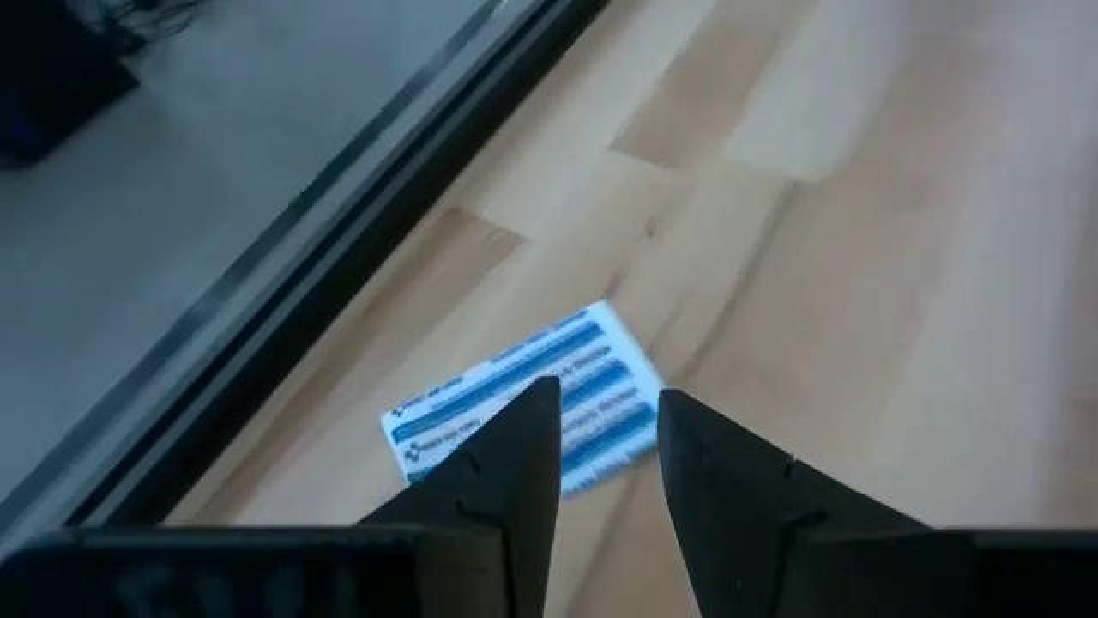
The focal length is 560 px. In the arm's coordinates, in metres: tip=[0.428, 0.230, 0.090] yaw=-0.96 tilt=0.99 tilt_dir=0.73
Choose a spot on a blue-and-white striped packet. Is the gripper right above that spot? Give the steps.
Blue-and-white striped packet: pixel (587, 364)
Spot straight below the gripper: (630, 512)
Error right in the image ≈ -0.010 m
Error up in the image ≈ 0.048 m
Image right, in the arm's axes = (cos(yaw), sin(yaw)) = (cos(-0.96), sin(-0.96)) = (0.574, -0.819)
Image up, in the arm's axes = (-sin(yaw), cos(yaw)) = (0.819, 0.574)
Move = error right * image right + error up * image up = -0.010 * (0.574, -0.819) + 0.048 * (0.819, 0.574) = (0.034, 0.036) m
Target = tip + move = (0.428, 0.230) + (0.034, 0.036) = (0.462, 0.266) m
Distance to move = sqrt(0.034^2 + 0.036^2) = 0.050 m
Lined up (within 0.02 m)? 0.050 >= 0.02, so no
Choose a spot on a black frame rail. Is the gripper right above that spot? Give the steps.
Black frame rail: pixel (326, 258)
Spot straight below the gripper: (630, 512)
Error right in the image ≈ -0.111 m
Error up in the image ≈ 0.100 m
Image right, in the arm's axes = (cos(yaw), sin(yaw)) = (cos(-0.96), sin(-0.96)) = (0.574, -0.819)
Image up, in the arm's axes = (-sin(yaw), cos(yaw)) = (0.819, 0.574)
Move = error right * image right + error up * image up = -0.111 * (0.574, -0.819) + 0.100 * (0.819, 0.574) = (0.018, 0.148) m
Target = tip + move = (0.428, 0.230) + (0.018, 0.148) = (0.446, 0.378) m
Distance to move = sqrt(0.018^2 + 0.148^2) = 0.149 m
Lined up (within 0.02 m)? 0.149 >= 0.02, so no
